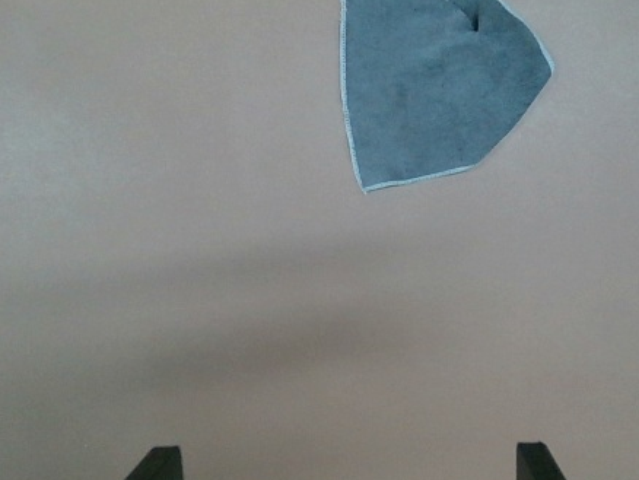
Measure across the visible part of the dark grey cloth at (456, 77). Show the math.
True span ≈ 22.2 cm
Edge pixels: (342, 77), (549, 77)
Span in the image = 549 - 342 = 207 px
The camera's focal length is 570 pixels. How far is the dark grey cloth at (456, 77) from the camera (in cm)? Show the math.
Depth = focal length × true span / span in the image = 570 × 22.2 / 207 = 61.1 cm
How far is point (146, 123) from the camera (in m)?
0.61
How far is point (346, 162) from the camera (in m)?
0.62
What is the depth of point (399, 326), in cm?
64.7
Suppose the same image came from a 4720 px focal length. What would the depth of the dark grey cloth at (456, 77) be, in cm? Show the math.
Depth = focal length × true span / span in the image = 4720 × 22.2 / 207 = 506.2 cm
